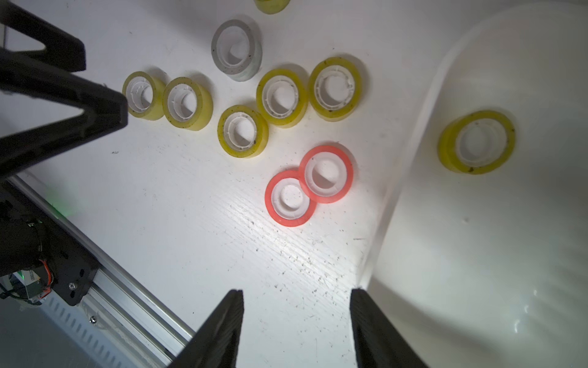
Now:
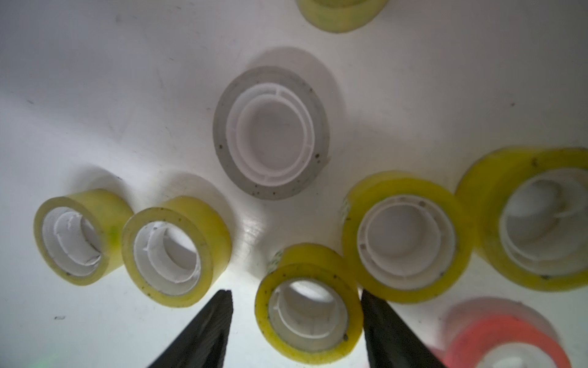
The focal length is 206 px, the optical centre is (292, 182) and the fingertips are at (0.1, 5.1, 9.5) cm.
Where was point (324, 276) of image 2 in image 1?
[248, 111]
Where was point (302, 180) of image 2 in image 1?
[243, 65]
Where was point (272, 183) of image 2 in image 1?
[231, 67]
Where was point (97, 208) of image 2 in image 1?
[155, 80]
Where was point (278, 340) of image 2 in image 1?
[225, 145]
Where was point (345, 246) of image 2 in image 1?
[257, 96]
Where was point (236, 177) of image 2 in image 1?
[217, 64]
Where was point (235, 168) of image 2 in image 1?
[217, 60]
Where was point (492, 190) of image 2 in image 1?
[313, 74]
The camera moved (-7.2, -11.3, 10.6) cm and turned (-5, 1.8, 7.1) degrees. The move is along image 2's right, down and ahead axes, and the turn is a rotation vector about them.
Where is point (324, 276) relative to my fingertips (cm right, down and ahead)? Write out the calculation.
Match in image 1: (248, 111)
Lens distortion: small, but non-square pixels can throw off triangulation
Estimated depth: about 8.6 cm
Right of the camera: about 1.3 cm
Down from the camera: about 3.7 cm
From the fingertips = (right, down, depth) - fingertips = (1.3, 3.7, 8.6) - (0.1, 5.1, 9.5) = (1.2, -1.4, -0.9) cm
Is that point where the fingertips would close? maybe
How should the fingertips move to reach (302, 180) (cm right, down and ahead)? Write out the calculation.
Match in image 1: (243, 65)
Lens distortion: small, but non-square pixels can throw off triangulation
Estimated depth: about 8.8 cm
Right of the camera = (x - centre x) * depth / focal length = (302 - 292) * 8.8 / 206 = 0.4 cm
Down from the camera = (y - centre y) * depth / focal length = (180 - 182) * 8.8 / 206 = -0.1 cm
From the fingertips = (right, down, depth) - fingertips = (0.4, -0.1, 8.8) - (0.1, 5.1, 9.5) = (0.3, -5.2, -0.7) cm
Is that point where the fingertips would close? no
